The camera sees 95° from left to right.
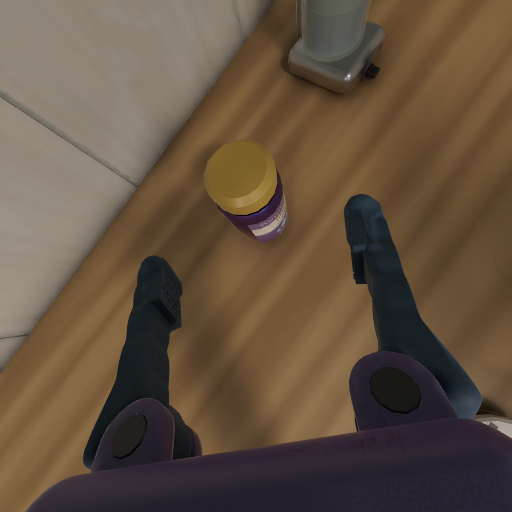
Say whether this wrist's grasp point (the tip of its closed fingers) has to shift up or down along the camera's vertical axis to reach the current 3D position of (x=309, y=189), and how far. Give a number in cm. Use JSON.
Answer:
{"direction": "up", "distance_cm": 7.3}

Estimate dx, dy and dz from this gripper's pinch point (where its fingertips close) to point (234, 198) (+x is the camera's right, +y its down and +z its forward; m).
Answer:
(-0.014, -0.034, 0.024)

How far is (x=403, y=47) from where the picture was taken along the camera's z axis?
28.0cm

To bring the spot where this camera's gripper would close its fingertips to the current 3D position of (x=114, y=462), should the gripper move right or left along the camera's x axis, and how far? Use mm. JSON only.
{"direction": "left", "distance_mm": 33}

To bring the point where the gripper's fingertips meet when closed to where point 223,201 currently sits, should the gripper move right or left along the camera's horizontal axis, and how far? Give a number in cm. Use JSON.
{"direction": "left", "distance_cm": 2.2}

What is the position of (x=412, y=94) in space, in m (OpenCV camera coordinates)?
(0.180, -0.186, 0.268)

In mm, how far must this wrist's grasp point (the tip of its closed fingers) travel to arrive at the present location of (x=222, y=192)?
52

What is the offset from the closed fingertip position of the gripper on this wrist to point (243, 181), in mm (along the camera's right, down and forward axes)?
(-8, -46, 25)

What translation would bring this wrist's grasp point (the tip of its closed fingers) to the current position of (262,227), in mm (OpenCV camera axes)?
(6, -20, 71)

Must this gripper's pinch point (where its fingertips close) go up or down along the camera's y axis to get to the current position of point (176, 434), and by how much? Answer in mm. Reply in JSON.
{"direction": "down", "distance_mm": 53}

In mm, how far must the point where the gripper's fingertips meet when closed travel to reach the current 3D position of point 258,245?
138

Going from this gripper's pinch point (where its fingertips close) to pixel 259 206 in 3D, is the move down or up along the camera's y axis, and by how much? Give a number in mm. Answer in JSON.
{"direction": "up", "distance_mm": 31}

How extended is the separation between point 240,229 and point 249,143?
7.8cm

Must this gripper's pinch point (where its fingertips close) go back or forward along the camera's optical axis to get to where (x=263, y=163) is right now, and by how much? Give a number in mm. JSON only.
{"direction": "forward", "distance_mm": 24}

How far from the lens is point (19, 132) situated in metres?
0.199

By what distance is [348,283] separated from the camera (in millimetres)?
247

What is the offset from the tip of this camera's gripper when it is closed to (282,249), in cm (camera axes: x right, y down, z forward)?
(3.1, -0.2, 13.2)

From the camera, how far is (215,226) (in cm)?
28.9

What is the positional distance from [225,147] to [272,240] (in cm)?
11.6

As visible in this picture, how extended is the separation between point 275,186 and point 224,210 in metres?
0.043
